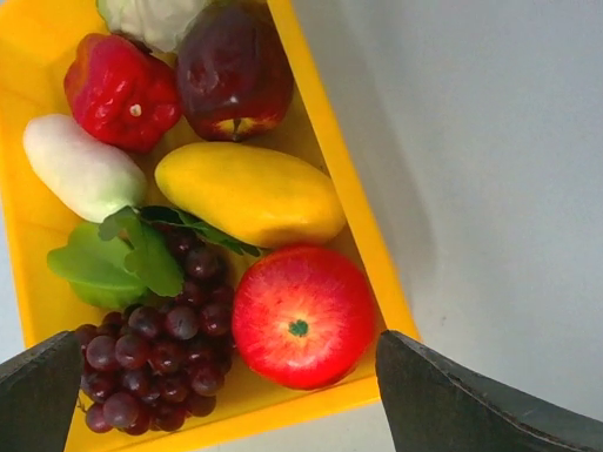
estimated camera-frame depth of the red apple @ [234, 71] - 0.286 m
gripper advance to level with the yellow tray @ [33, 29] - 0.350 m
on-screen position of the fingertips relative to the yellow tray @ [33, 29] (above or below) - below
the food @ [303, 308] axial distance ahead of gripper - 0.061 m
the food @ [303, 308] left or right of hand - right
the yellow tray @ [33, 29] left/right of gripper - left
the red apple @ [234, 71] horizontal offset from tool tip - right 0.003 m
